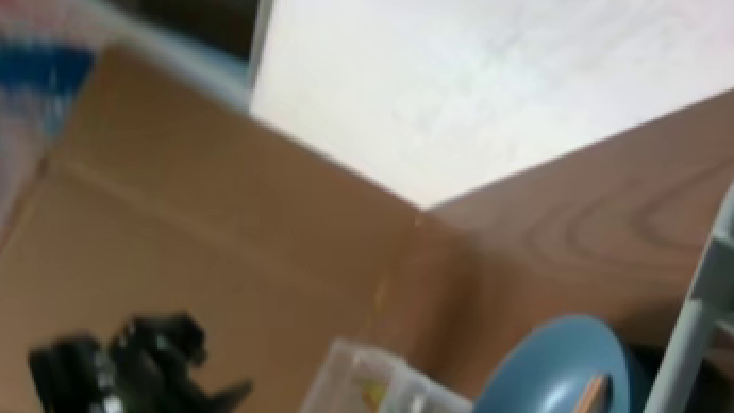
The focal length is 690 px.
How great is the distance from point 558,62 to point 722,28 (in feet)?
0.509

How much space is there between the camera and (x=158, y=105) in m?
1.177

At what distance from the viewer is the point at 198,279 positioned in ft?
3.788

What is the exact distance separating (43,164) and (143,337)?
1.885 feet

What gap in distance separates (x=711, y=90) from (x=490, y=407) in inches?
11.53

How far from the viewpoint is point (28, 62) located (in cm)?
114.7

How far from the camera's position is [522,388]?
0.499m

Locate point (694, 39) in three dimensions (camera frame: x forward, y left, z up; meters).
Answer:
(0.481, -0.228, 0.115)

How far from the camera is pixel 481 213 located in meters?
0.920

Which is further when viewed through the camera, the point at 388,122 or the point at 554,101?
the point at 388,122

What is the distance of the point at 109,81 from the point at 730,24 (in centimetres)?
97.6

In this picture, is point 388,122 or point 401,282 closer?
point 388,122

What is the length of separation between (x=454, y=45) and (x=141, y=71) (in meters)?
0.695

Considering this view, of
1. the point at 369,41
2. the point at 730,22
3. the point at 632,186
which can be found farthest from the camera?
the point at 369,41

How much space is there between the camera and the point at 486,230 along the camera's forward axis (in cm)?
86.6

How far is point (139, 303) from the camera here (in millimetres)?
1130

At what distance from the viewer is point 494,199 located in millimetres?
902

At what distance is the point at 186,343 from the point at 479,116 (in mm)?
400

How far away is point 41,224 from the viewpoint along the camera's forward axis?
1115 millimetres

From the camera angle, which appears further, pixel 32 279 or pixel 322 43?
pixel 32 279

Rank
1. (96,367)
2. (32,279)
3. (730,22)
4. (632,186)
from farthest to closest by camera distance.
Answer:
1. (32,279)
2. (96,367)
3. (632,186)
4. (730,22)

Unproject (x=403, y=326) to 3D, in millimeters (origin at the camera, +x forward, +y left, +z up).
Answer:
(1010, -54, -179)

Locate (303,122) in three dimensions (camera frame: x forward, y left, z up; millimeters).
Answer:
(1121, 100, 131)
